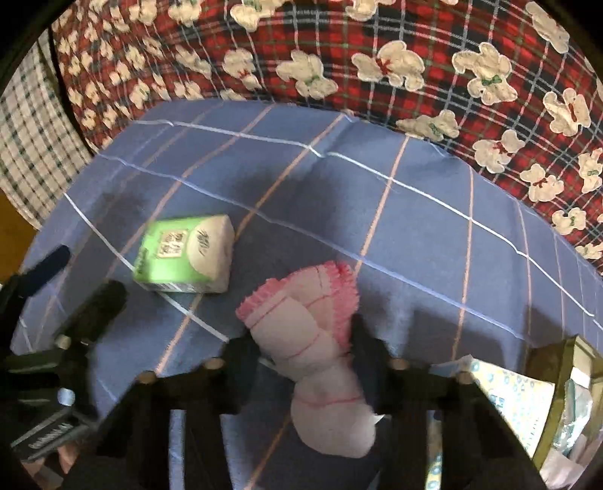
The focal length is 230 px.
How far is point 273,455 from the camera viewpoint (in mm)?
101

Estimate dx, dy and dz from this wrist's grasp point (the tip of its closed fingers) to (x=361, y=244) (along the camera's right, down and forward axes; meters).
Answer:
(0.041, -0.048, 0.037)

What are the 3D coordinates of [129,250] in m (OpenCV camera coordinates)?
(-0.154, -0.008, 0.161)

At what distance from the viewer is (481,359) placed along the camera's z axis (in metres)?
0.12

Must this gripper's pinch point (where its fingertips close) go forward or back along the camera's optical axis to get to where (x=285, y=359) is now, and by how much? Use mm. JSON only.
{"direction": "back", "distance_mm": 32}

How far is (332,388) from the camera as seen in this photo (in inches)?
3.58

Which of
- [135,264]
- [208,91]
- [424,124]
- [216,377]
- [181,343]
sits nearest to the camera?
[216,377]

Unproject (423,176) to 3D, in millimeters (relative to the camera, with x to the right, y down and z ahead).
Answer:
(120, -84, 201)

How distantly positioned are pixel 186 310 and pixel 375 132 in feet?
0.85

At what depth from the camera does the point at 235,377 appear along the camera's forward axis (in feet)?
0.24

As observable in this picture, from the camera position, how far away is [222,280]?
13.6cm

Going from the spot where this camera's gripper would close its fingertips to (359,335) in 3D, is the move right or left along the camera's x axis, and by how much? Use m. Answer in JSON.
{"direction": "right", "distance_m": 0.024}

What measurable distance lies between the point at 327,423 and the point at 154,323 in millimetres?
131

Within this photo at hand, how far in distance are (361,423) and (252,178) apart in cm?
19.7

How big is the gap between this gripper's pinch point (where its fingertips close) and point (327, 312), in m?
0.03

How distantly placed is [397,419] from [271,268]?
123mm

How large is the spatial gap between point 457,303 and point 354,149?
174mm

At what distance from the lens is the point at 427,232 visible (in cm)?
17.3

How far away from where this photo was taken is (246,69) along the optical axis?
0.726ft

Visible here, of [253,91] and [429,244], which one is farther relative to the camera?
[253,91]

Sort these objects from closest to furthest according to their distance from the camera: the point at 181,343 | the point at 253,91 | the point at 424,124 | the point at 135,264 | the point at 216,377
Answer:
the point at 216,377 → the point at 181,343 → the point at 135,264 → the point at 424,124 → the point at 253,91

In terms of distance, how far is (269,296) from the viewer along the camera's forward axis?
9.9 centimetres

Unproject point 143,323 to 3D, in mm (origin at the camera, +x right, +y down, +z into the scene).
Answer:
(-118, 47, 135)

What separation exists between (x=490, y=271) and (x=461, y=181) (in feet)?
0.34

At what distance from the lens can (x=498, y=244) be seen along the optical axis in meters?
0.17

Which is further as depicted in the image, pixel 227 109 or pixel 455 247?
pixel 227 109

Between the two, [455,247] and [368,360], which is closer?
[368,360]
